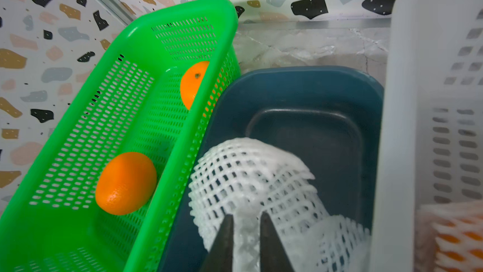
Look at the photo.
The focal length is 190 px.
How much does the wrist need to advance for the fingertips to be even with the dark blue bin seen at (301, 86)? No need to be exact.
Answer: 128 millimeters from the fingertips.
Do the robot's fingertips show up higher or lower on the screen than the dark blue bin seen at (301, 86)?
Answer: In the photo, the robot's fingertips appear lower than the dark blue bin seen at (301, 86).
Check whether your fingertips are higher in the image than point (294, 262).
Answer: Yes.
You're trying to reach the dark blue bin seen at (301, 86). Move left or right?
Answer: The answer is right.
